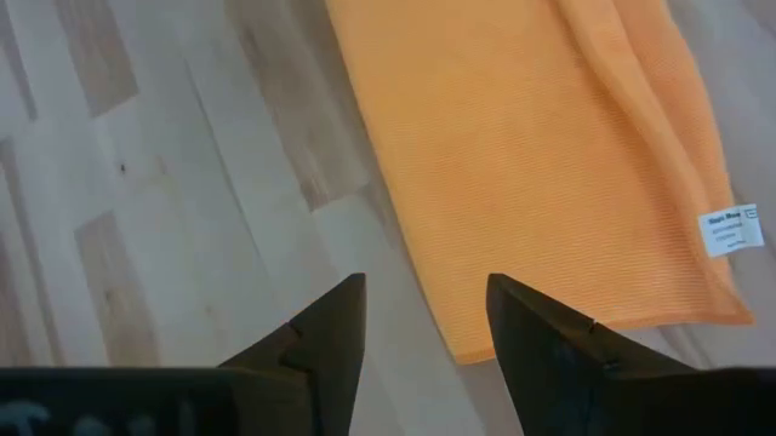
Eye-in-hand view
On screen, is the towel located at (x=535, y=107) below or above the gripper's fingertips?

above

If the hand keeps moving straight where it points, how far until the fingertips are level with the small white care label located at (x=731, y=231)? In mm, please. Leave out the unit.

92

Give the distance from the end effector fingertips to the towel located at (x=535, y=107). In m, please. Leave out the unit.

0.17

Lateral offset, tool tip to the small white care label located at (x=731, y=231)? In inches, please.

7 right

